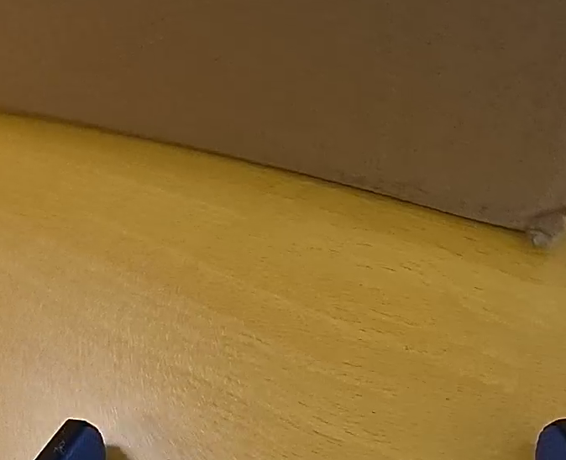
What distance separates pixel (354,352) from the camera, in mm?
about 131 millimetres
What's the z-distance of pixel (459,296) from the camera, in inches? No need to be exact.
about 6 inches
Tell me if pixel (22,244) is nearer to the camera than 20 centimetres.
yes
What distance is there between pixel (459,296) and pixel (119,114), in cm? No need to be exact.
about 13 centimetres
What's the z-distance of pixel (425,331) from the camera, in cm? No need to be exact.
about 13 centimetres
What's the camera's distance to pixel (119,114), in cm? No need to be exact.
about 18 centimetres
